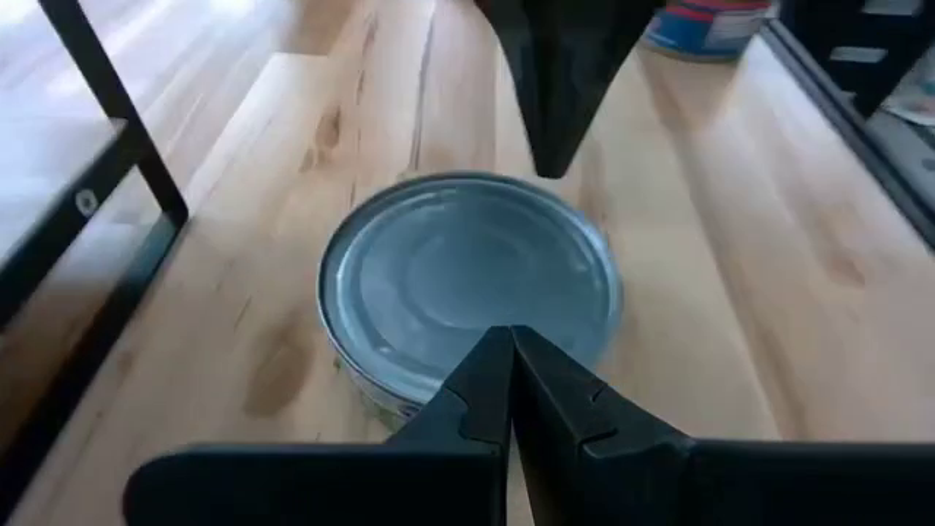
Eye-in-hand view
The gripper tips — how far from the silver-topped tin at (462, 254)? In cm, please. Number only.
3.9
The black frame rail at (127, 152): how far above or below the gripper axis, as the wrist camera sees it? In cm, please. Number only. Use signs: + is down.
-3.8
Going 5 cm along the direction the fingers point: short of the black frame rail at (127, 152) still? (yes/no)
yes
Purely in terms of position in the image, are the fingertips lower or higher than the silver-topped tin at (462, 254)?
lower
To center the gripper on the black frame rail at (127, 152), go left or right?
left
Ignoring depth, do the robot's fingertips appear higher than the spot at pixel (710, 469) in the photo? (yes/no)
yes
